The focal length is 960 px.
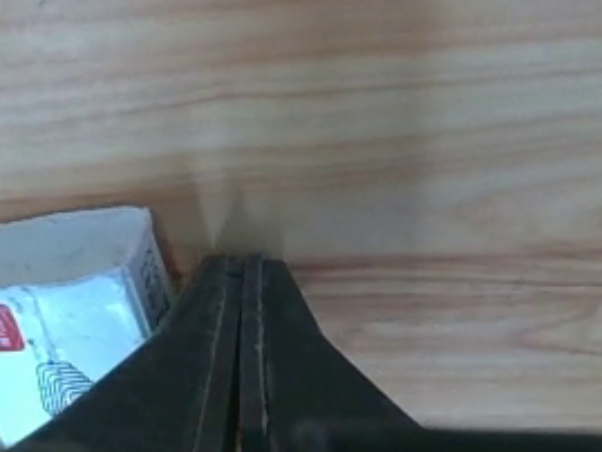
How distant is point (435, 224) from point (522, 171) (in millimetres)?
15

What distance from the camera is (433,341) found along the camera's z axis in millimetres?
157

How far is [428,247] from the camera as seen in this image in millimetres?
148

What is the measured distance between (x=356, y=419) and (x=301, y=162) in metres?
0.060

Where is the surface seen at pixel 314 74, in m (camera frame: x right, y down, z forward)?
(0.002, -0.021, 0.134)

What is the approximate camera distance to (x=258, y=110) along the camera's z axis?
0.137 m

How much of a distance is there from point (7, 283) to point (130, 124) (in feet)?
0.094

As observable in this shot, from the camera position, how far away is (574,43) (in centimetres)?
13.1

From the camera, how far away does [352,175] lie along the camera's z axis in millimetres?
142

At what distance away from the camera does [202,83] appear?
0.445ft

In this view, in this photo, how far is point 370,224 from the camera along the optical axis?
5.76 inches

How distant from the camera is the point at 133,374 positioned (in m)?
0.098

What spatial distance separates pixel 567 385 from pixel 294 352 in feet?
0.237

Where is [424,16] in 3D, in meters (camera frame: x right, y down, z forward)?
(0.016, -0.028, 0.130)

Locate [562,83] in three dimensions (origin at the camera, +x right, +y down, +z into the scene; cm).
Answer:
(3.6, -2.0, 13.4)

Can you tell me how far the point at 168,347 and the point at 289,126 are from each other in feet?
0.149

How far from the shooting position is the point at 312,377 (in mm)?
97
